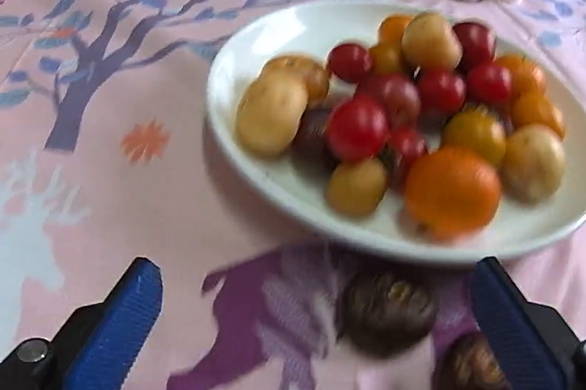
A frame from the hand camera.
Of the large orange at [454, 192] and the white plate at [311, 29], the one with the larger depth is the white plate.
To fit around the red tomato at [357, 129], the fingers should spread 3 centimetres.
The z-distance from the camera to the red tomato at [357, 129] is 20 centimetres.
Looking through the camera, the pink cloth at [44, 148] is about 24 centimetres away.
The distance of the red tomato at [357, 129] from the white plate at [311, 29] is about 16 centimetres.
